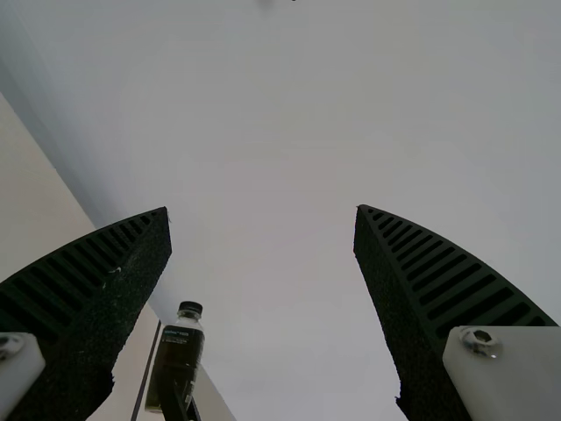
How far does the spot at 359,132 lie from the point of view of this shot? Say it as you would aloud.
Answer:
Forty-eight centimetres.
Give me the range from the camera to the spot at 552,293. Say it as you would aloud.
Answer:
Sixty-nine centimetres.
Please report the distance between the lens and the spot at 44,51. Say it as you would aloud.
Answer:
Forty-two centimetres.
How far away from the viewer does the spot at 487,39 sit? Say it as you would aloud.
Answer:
Thirty-nine centimetres.
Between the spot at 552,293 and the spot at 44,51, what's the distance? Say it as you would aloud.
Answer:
Ninety-seven centimetres.
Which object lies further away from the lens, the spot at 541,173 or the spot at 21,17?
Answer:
The spot at 541,173.
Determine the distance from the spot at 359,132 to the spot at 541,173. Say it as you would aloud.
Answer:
Twenty-nine centimetres.
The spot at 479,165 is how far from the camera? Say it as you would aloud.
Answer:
Fifty centimetres.
